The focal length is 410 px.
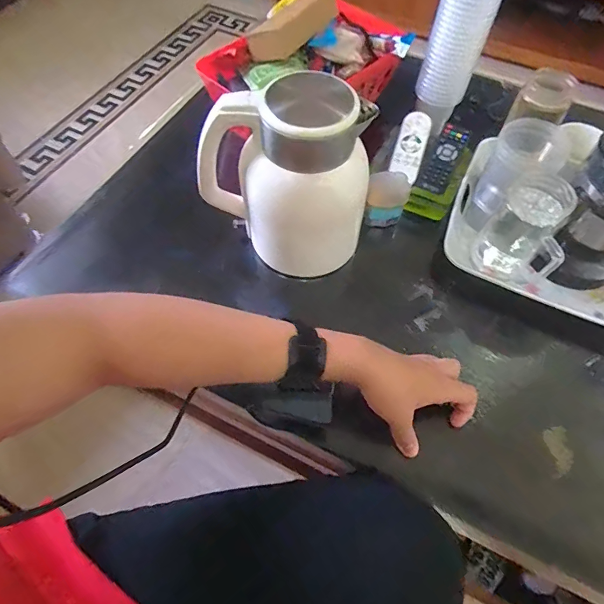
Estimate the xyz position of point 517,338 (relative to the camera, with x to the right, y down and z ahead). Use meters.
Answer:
(0.319, 0.055, 0.604)

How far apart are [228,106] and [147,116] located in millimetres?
1167

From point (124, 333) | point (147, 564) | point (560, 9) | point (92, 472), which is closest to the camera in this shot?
point (124, 333)

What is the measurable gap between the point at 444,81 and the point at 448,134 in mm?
81

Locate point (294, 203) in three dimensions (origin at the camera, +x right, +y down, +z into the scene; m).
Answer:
(-0.009, -0.112, 0.462)

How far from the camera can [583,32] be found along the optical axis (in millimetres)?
1396

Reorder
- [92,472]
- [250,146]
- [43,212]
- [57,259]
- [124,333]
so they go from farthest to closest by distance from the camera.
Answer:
[43,212], [92,472], [57,259], [250,146], [124,333]

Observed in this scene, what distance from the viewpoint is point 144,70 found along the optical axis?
1.43m

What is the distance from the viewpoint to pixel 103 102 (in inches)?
54.09

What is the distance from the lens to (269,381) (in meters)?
0.41

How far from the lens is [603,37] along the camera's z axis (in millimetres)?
1372

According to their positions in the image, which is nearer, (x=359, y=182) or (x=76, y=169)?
(x=359, y=182)

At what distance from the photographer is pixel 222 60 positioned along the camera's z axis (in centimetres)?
65.5

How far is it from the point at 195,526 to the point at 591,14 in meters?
1.87

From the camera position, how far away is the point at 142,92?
1.41 m

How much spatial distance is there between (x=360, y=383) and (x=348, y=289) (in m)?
0.26

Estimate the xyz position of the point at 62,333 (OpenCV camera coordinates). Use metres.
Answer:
(-0.182, 0.024, 0.311)

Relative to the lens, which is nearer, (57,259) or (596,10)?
(57,259)

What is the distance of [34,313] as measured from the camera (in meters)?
0.31

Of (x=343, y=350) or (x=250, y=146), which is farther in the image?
(x=250, y=146)

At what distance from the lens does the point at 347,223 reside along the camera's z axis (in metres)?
0.52

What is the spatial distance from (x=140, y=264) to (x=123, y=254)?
29 millimetres

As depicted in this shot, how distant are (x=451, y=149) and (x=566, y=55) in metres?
1.22
